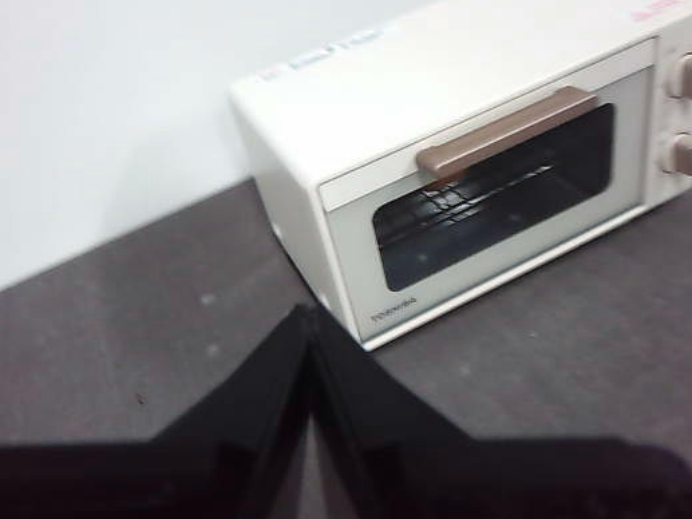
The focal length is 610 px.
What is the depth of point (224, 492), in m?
0.059
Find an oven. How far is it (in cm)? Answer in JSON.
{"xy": [479, 141], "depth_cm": 41.4}
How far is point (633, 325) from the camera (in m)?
0.488
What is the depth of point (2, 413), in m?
0.582
